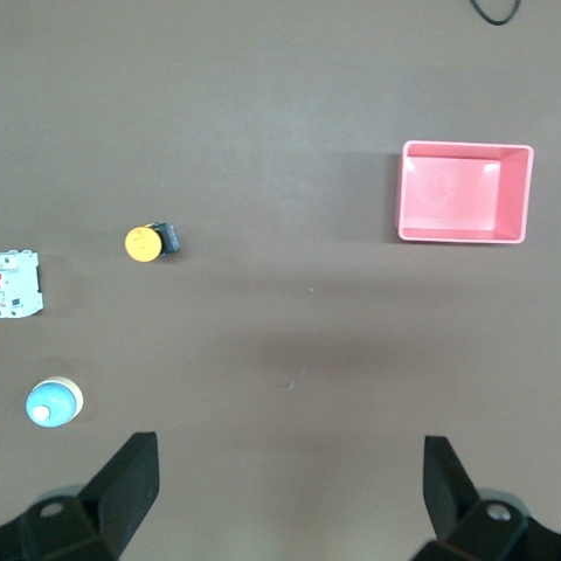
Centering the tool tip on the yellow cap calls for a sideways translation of 188 mm left.
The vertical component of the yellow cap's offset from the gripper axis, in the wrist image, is 67 mm up.
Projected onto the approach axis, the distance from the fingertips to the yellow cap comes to 344 mm.
